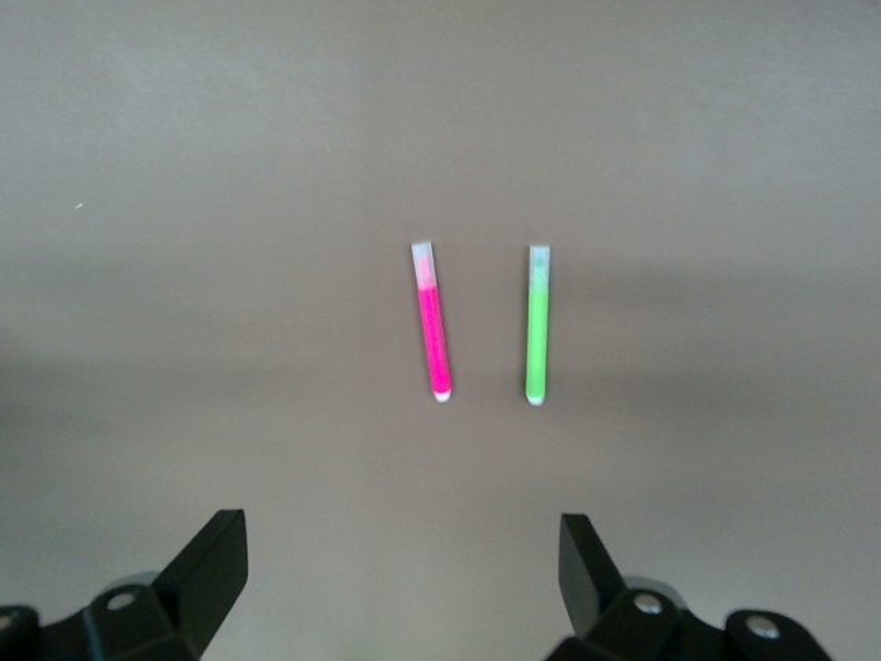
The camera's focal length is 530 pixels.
How far does the arm still need to advance before the fingertips are even with the green pen at x=540, y=254?
=> ~10 inches
If you want to line up with the green pen at x=540, y=254, is it a left or a right move?
=> right
How far is the pink pen at x=423, y=258 from my fingertips?
=> ~11 inches
Q: Based on the wrist camera image, which vertical direction must the end effector shift to point directly at the green pen at x=540, y=254?
=> up
